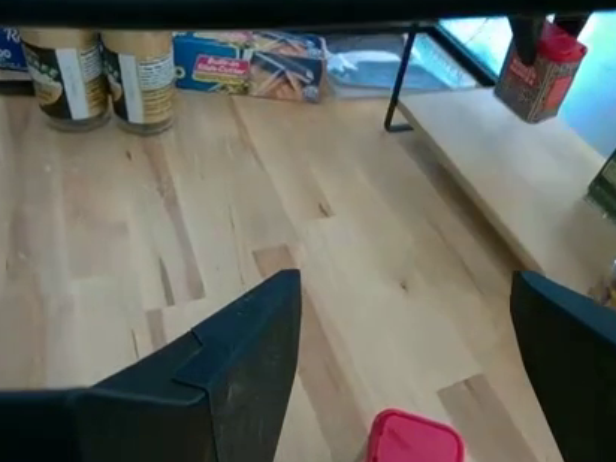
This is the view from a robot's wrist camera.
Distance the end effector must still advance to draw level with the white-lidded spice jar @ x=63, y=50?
326mm
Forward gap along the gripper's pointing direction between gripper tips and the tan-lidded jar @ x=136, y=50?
337mm
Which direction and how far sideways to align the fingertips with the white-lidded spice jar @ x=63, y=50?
263mm left
